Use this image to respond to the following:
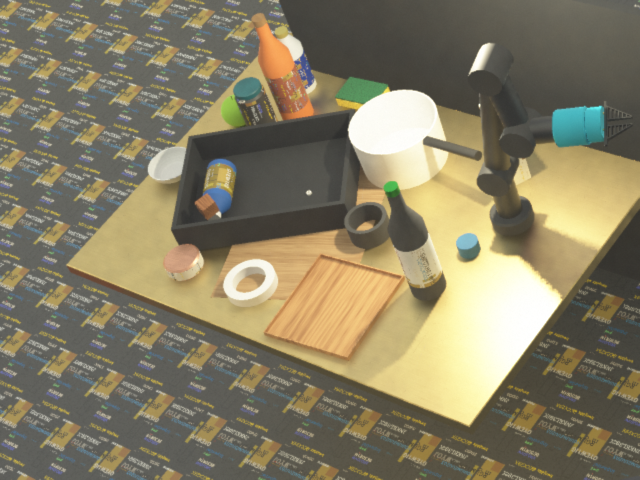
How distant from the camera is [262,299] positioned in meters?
4.020

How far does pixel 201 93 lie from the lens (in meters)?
5.575

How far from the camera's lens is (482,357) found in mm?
3738

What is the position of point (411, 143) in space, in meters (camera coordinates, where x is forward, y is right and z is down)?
(4.225, 0.205, -0.216)

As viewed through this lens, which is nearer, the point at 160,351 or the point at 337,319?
the point at 337,319

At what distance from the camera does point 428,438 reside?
442.8 centimetres

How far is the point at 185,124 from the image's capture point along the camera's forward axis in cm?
549.7

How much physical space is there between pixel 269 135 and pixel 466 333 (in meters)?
0.794

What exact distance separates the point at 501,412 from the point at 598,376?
0.791ft

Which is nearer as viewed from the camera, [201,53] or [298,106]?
[298,106]

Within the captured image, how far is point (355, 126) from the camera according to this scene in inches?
164.58

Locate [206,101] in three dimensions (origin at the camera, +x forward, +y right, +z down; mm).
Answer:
(5542, -333, -407)

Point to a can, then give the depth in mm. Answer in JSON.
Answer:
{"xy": [183, 262], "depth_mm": 4132}

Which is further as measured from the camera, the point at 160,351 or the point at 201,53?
the point at 201,53

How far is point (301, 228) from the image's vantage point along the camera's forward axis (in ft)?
13.510

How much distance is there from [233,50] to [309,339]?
1944mm

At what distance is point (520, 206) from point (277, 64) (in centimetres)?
69.6

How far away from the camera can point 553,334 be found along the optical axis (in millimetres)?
4534
